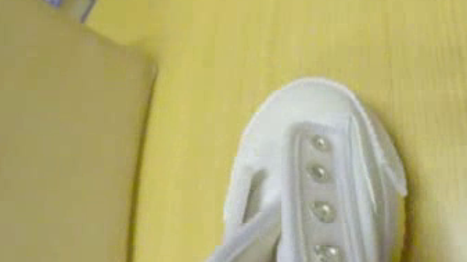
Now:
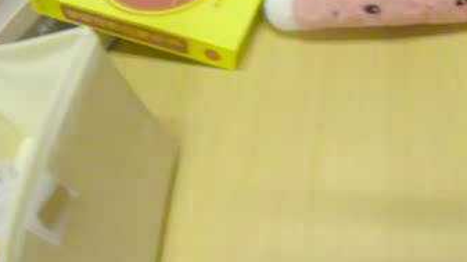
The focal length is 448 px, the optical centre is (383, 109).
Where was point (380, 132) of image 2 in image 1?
out of view
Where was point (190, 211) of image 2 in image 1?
[162, 129]
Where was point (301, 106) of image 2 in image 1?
out of view
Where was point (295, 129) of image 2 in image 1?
[263, 8]
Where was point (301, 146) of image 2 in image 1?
[268, 25]
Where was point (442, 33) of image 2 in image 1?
out of view
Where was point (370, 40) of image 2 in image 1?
out of view
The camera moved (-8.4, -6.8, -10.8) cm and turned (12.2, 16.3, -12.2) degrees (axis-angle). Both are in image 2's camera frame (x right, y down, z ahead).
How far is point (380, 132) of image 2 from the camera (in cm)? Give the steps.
Same point in image 1: out of view, so can't triangulate
Depth ≈ 40.1 cm
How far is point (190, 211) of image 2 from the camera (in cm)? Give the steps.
Same point in image 1: (162, 129)
Lens distortion: too large to triangulate
Depth ≈ 34.9 cm
